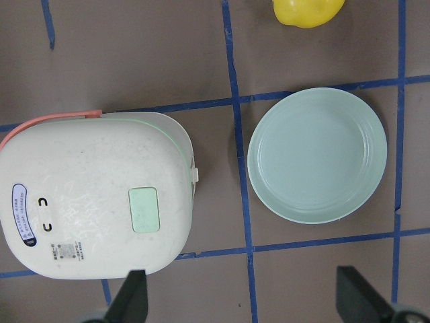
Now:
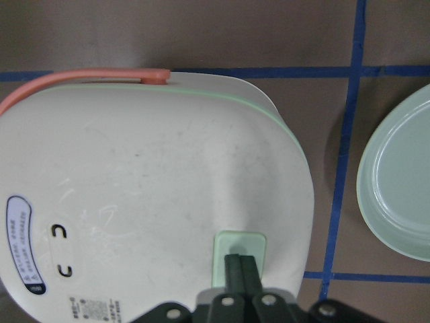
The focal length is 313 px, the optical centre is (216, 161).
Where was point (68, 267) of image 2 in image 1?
[49, 224]
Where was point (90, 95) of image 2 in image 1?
[55, 125]
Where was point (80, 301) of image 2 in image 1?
[58, 246]
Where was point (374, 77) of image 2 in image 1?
[248, 102]
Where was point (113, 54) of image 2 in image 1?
[73, 106]
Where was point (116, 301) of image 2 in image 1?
[79, 242]
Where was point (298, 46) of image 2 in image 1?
[196, 88]
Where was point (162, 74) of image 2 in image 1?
[96, 112]
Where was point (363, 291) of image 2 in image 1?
[278, 258]
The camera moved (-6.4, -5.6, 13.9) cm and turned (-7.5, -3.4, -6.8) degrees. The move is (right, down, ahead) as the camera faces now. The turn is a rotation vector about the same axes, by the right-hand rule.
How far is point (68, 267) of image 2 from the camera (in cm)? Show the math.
Match in image 1: (49, 224)
Lens distortion: small
Corrected for the turn = (49, 224) rotated by (7.5, 3.4, 6.8) degrees = (71, 163)
Shift in y = 163 − 267 = -104 px
Pixels from centre = 163 − 161 = 2 px
Depth = (focal length × move down − pixels from centre × move ahead) ÷ shift = (313 × (-5.6) − 2 × 13.9) ÷ (-104) = (-1752.8 − 27.8) ÷ (-104) = -1780.6 ÷ (-104) = 17.1 cm
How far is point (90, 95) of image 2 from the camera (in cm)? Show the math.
Match in image 1: (55, 125)
Lens distortion: small
Corrected for the turn = (55, 125) rotated by (7.5, 3.4, 6.8) degrees = (82, 66)
Shift in y = 66 − 95 = -29 px
Pixels from centre = 66 − 161 = -95 px
Depth = (focal length × move down − pixels from centre × move ahead) ÷ shift = (313 × (-5.6) − (-95) × 13.9) ÷ (-29) = (-1752.8 − (-1320.5)) ÷ (-29) = -432.3 ÷ (-29) = 14.9 cm
